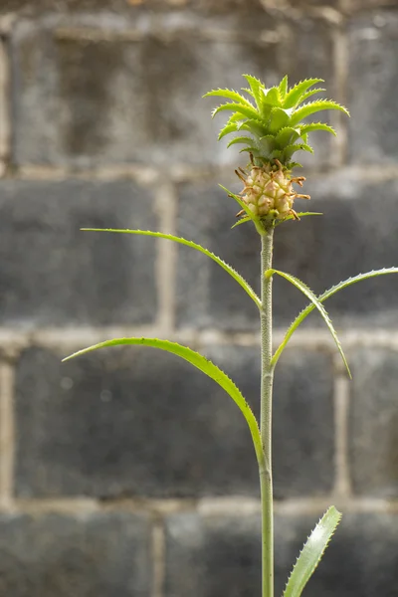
Tell which is farther away: the weathered stone block seen at x=143, y=84 or the immature pineapple. Answer: the weathered stone block
What distance separates the leaf blade seen at x=198, y=365 from the weathered stone block seen at x=143, y=84? Give it in cm. A rough figure will do. Answer: 56 cm
More than 20 cm wide: is that true of the immature pineapple? Answer yes or no. Answer: no
